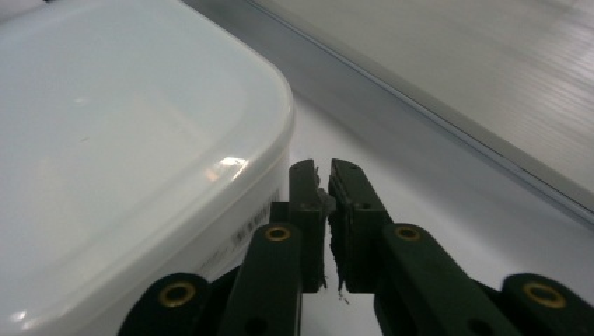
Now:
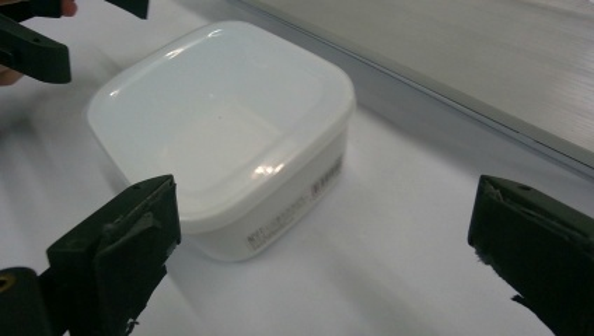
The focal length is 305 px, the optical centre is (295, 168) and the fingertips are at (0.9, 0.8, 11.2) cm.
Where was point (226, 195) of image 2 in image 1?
[66, 286]
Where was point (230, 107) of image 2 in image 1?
[107, 119]
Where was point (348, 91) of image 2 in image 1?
[285, 99]
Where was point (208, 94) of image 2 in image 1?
[75, 98]
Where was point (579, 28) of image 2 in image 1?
[575, 27]
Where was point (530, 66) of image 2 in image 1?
[520, 71]
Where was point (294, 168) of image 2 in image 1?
[193, 231]
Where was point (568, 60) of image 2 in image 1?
[562, 67]
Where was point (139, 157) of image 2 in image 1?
out of view
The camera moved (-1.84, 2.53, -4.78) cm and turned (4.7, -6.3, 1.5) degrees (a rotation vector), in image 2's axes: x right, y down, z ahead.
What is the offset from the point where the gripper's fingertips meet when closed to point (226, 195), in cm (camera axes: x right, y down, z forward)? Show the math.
In image 1: (66, 286)
Lens distortion: small
Corrected for the turn = (66, 286) rotated by (-4.7, 6.3, -1.5) degrees = (111, 311)
Parallax in y = 311 - 195 = 116 px
Pixels from centre = 311 - 168 = 143 px
Depth = (focal length * move down - pixels from centre * move ahead) / parallax = (305 * 2.53 - 143 * (-4.78)) / 116 = (771.65 - (-683.54)) / 116 = 1455.19 / 116 = 12.5 cm
Right of the camera = (x - centre x) * depth / focal length = (226 - 295) * 12.5 / 305 = -2.8 cm
Down from the camera = (y - centre y) * depth / focal length = (195 - 168) * 12.5 / 305 = 1.1 cm
Offset = (right, down, depth) - fingertips = (-2.8, 1.1, 12.5) - (0.9, 0.8, 11.2) = (-3.7, 0.3, 1.3) cm
Between the fingers? maybe
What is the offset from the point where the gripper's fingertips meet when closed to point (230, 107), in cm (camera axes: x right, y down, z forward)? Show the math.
In image 1: (107, 119)
Lens distortion: small
Corrected for the turn = (107, 119) rotated by (-4.7, 6.3, -1.5) degrees = (151, 151)
Parallax in x = 151 - 230 = -79 px
Pixels from centre = 151 - 295 = -144 px
Depth = (focal length * move right - pixels from centre * move ahead) / parallax = (305 * (-1.84) - (-144) * (-4.78)) / (-79) = (-561.2 - 688.32) / (-79) = -1249.52 / (-79) = 15.8 cm
Right of the camera = (x - centre x) * depth / focal length = (230 - 295) * 15.8 / 305 = -3.4 cm
Down from the camera = (y - centre y) * depth / focal length = (107 - 168) * 15.8 / 305 = -3.2 cm
Offset = (right, down, depth) - fingertips = (-3.4, -3.2, 15.8) - (0.9, 0.8, 11.2) = (-4.3, -4.0, 4.6) cm
Between the fingers? no
